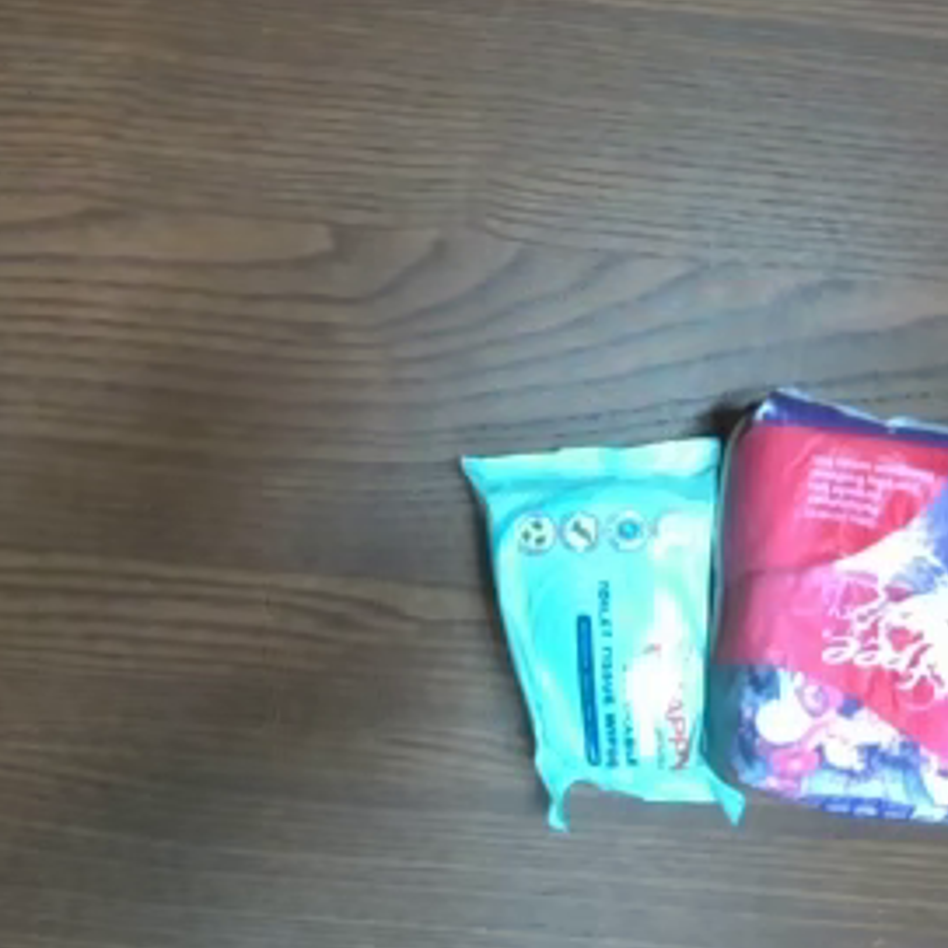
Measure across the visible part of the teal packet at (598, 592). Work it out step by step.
Physical span: about 11.4 cm
Edge pixels: (590, 450), (611, 789)
Span in the image = sqrt((611 - 590)^2 + (789 - 450)^2) = 340 px
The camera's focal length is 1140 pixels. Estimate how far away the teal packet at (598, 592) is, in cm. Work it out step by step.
Depth = focal length * physical span / span in the image = 1140 * 11.4 / 340 = 38.2 cm
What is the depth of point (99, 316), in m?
0.400
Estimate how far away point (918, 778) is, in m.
0.347
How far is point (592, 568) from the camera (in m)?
0.373
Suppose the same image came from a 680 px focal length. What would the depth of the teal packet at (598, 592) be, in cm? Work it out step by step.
Depth = focal length * physical span / span in the image = 680 * 11.4 / 340 = 22.8 cm
